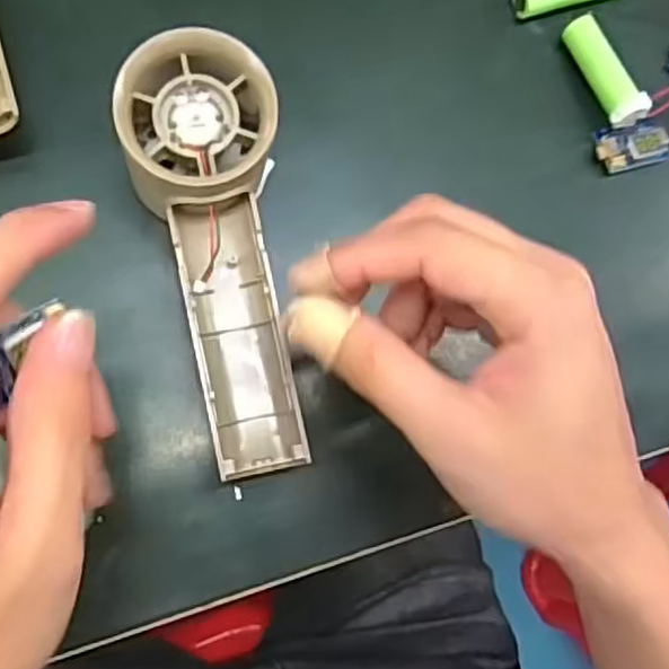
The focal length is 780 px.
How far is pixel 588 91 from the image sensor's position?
362 mm

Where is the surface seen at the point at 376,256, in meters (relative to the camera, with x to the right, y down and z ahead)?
(0.011, -0.022, 0.222)

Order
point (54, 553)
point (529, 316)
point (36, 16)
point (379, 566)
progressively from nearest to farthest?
point (54, 553) → point (529, 316) → point (36, 16) → point (379, 566)

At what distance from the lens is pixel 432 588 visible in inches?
20.49

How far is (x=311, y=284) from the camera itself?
0.236 m

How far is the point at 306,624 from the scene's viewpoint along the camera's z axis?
53.1 cm

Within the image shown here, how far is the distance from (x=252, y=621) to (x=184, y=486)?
315 mm

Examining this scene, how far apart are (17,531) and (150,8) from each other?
26.3 cm

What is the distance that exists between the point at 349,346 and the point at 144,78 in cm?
12.9

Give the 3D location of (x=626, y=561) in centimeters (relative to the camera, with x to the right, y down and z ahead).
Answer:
(8.8, 6.9, 23.9)

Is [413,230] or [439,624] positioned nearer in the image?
[413,230]

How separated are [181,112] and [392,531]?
0.182 metres

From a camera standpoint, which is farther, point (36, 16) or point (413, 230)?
point (36, 16)

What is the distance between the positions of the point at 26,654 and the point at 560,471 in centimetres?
15.1

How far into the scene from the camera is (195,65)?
288 millimetres

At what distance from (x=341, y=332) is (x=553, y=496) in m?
0.077

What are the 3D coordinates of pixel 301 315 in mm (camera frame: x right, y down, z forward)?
(-10, -5, 230)

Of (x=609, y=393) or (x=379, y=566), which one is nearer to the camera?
(x=609, y=393)

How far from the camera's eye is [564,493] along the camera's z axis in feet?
0.738

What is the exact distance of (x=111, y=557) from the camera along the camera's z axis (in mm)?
298

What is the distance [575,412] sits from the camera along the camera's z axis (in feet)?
0.723

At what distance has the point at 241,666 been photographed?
18.32 inches

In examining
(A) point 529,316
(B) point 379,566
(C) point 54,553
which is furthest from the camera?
(B) point 379,566
